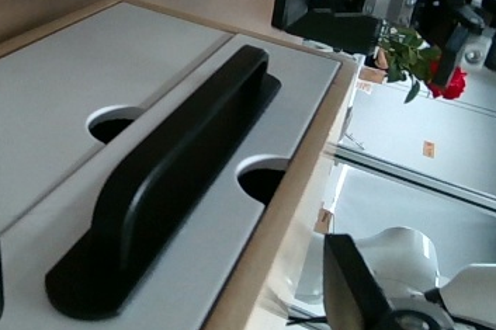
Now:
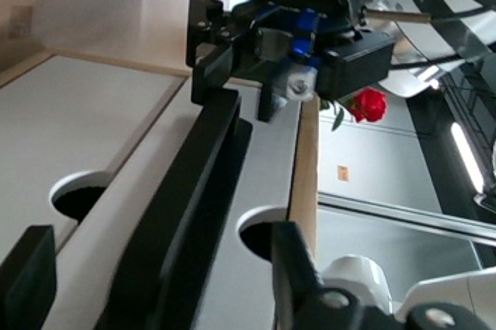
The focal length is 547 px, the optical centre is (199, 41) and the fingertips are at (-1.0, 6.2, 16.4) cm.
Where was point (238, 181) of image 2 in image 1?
[250, 131]
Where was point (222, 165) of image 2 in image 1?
[240, 115]
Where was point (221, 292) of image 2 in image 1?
[204, 218]
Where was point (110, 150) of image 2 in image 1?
[146, 91]
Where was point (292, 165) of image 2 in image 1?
[309, 122]
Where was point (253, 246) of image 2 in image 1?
[249, 188]
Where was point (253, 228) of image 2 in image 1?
[253, 172]
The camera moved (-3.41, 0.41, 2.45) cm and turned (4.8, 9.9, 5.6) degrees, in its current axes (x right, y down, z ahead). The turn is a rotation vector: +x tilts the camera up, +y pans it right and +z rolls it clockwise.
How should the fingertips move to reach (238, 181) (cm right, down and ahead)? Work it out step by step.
Match in image 1: (250, 131)
Lens distortion: small
Corrected for the turn = (250, 131) rotated by (-4.8, -9.9, -5.6) degrees = (166, 178)
Parallax in x = 166 - 238 = -72 px
Pixels from centre = 166 - 199 = -33 px
Depth = (focal length · move right - pixels from centre · move ahead) / parallax = (547 · (-3.41) - (-33) · 2.45) / (-72) = (-1865.27 - (-80.85)) / (-72) = -1784.42 / (-72) = 24.8 cm
Right of the camera = (x - centre x) · depth / focal length = (238 - 199) · 24.8 / 547 = 1.8 cm
Down from the camera = (y - centre y) · depth / focal length = (181 - 41) · 24.8 / 547 = 6.3 cm
Offset = (right, down, depth) - fingertips = (1.8, 6.3, 24.8) - (-1.0, 6.2, 16.4) = (2.8, 0.1, 8.4) cm
Is that point where the fingertips would close? no
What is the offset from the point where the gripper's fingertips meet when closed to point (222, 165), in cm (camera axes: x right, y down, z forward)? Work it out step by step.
Match in image 1: (240, 115)
Lens distortion: small
Corrected for the turn = (240, 115) rotated by (-4.8, -9.9, -5.6) degrees = (155, 163)
Parallax in x = 155 - 222 = -67 px
Pixels from centre = 155 - 199 = -44 px
Depth = (focal length · move right - pixels from centre · move ahead) / parallax = (547 · (-3.41) - (-44) · 2.45) / (-67) = (-1865.27 - (-107.8)) / (-67) = -1757.47 / (-67) = 26.2 cm
Right of the camera = (x - centre x) · depth / focal length = (222 - 199) · 26.2 / 547 = 1.1 cm
Down from the camera = (y - centre y) · depth / focal length = (165 - 41) · 26.2 / 547 = 5.9 cm
Offset = (right, down, depth) - fingertips = (1.1, 5.9, 26.2) - (-1.0, 6.2, 16.4) = (2.1, -0.3, 9.8) cm
Is that point where the fingertips would close? no
